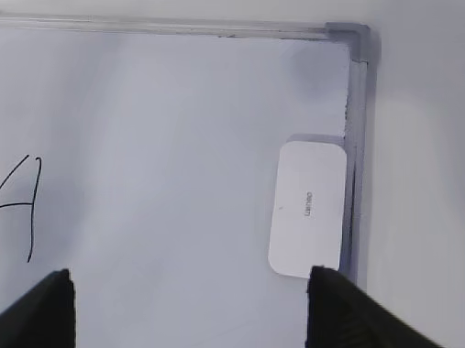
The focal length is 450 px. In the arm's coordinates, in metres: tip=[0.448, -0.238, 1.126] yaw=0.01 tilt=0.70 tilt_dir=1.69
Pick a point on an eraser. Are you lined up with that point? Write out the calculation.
Eraser: at (309, 207)
Where the gripper would land, going straight down: (215, 316)
Offset right in the picture ≈ 0.092 m
Offset up in the picture ≈ 0.098 m
Picture right, in the arm's axes = (cos(yaw), sin(yaw)) = (cos(0.01), sin(0.01)) = (1.000, 0.010)
Picture up, in the arm's axes = (-sin(yaw), cos(yaw)) = (-0.010, 1.000)
Move = offset right × picture right + offset up × picture up = 0.092 × (1.000, 0.010) + 0.098 × (-0.010, 1.000) = (0.091, 0.099) m
Target = tip + move = (0.448, -0.238) + (0.091, 0.099) = (0.539, -0.139) m
Distance to move = √(0.091² + 0.099²) = 0.134 m
Lined up (within 0.02 m)? 0.134 ≥ 0.02, so no
